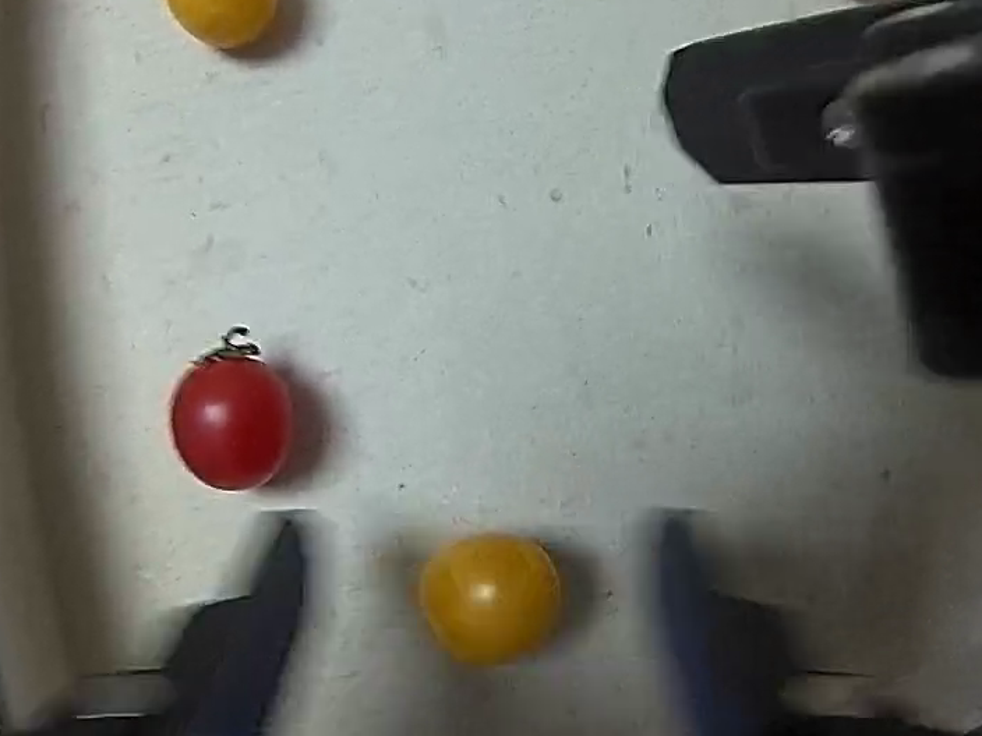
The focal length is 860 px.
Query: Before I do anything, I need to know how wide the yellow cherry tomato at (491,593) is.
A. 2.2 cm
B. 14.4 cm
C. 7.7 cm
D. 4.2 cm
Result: A.
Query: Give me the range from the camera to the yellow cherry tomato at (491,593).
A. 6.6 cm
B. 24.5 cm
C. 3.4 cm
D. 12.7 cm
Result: D.
